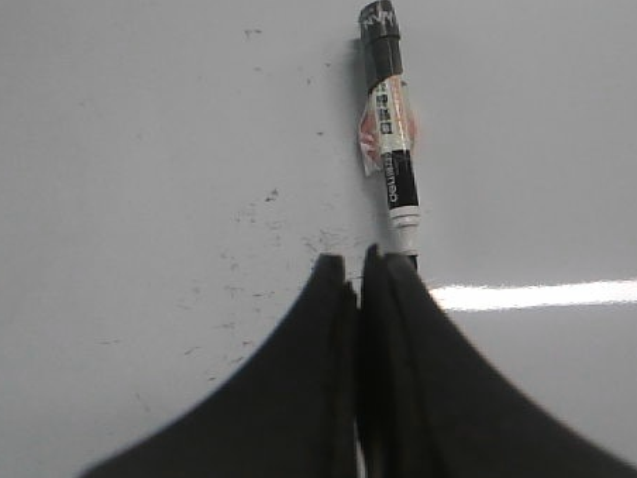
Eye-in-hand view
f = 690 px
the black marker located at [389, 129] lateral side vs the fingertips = right
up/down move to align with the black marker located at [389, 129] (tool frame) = down by 0.037 m
